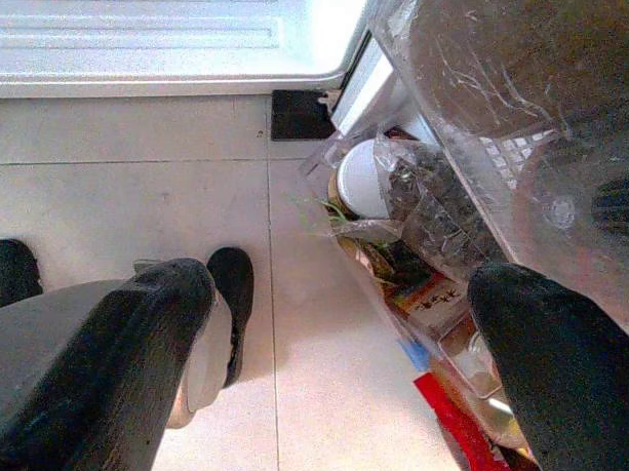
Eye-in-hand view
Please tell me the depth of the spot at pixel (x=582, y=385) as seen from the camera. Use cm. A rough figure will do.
Close to 6 centimeters.
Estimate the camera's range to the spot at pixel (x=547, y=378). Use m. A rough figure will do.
That's 0.07 meters.
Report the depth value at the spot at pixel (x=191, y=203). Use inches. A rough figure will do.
Close to 25 inches.
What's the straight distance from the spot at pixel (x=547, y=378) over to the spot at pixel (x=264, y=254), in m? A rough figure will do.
roughly 0.57 meters
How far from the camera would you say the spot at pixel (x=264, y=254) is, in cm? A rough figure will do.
63 centimeters or so.
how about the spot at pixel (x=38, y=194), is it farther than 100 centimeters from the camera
nope
